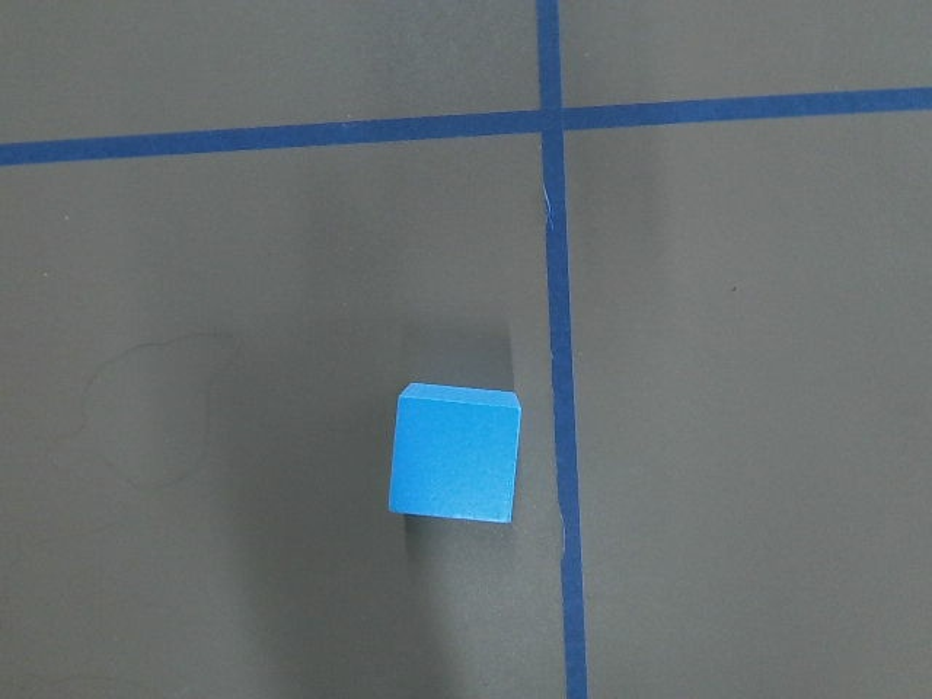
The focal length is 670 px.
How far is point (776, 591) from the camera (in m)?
0.324
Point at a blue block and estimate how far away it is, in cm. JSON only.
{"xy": [455, 465], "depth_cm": 27.5}
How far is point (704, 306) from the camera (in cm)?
31.5
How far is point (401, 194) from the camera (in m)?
0.314
